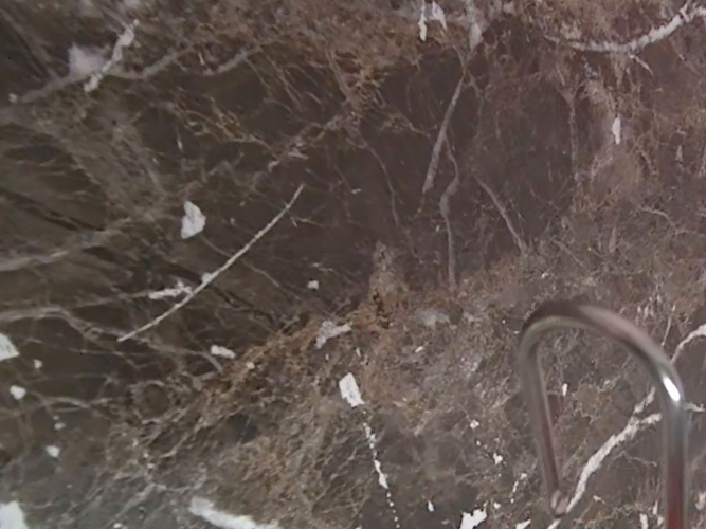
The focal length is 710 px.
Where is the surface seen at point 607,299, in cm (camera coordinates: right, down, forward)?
(12.3, 1.6, 32.9)

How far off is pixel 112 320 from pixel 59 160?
3.5 cm

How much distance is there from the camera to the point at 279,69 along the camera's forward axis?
0.716 ft

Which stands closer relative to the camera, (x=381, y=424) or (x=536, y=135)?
(x=381, y=424)

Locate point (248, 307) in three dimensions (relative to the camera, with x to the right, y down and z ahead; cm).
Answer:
(-2.7, 1.2, 20.9)

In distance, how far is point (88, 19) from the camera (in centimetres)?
18.8

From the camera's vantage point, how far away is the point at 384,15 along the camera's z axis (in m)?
0.242

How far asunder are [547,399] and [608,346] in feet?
0.180

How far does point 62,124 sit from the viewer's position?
0.599ft

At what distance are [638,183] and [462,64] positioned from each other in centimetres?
13.4

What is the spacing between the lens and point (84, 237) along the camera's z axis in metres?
0.184

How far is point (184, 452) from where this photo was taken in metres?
0.196

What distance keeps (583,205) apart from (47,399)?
0.227 meters

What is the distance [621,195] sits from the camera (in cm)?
33.5

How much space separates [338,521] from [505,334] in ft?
0.323

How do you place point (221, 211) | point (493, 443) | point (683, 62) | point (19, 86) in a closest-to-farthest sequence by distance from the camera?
point (19, 86) → point (221, 211) → point (493, 443) → point (683, 62)

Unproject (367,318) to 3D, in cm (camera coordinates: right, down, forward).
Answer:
(0.6, 1.8, 23.6)

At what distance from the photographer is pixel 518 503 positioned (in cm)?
28.4

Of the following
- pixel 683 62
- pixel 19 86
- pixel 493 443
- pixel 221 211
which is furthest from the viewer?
pixel 683 62

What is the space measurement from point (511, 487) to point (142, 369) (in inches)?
6.27

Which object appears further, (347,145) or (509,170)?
(509,170)

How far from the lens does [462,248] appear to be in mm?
264

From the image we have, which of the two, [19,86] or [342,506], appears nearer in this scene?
[19,86]
